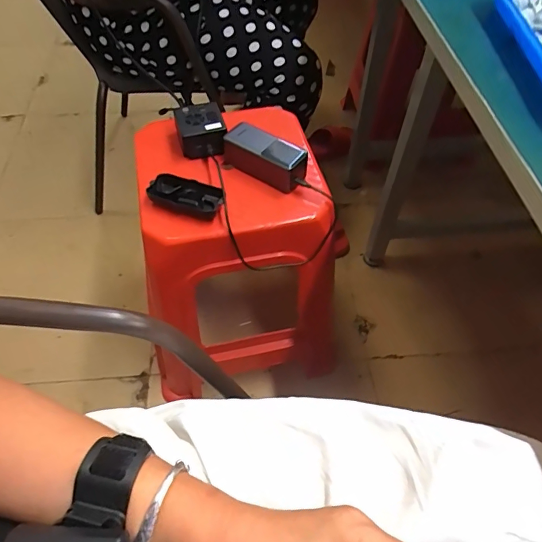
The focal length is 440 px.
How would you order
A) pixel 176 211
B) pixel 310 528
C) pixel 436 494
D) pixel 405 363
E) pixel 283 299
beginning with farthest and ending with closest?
pixel 283 299 > pixel 405 363 > pixel 176 211 > pixel 436 494 > pixel 310 528

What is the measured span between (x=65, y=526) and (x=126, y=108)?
66.77 inches

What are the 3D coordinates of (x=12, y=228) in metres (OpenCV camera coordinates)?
(-0.764, -0.127, 1.307)

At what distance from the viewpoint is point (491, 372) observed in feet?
3.422

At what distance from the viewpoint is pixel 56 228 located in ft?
4.461

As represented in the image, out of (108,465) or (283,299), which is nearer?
(108,465)

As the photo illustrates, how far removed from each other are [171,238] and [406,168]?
557 millimetres

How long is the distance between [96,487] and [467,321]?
1079 millimetres

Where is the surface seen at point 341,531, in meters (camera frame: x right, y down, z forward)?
(0.038, 0.140, 0.237)

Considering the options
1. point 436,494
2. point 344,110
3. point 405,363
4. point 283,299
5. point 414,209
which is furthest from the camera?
point 344,110

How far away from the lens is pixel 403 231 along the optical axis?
3.662 feet

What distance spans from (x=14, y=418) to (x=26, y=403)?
0.047 feet

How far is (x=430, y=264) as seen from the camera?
48.06 inches

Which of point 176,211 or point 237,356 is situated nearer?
point 176,211

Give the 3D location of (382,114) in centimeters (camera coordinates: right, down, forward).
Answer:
(32.2, -45.1, 127.3)

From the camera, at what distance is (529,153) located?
336 millimetres

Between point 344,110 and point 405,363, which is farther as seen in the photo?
point 344,110

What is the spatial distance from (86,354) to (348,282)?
680 mm

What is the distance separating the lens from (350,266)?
1.203 metres

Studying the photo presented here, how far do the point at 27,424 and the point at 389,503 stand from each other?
0.246m

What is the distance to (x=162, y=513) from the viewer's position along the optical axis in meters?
0.253

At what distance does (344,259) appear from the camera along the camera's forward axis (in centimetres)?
120.7

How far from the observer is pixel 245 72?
0.948 meters
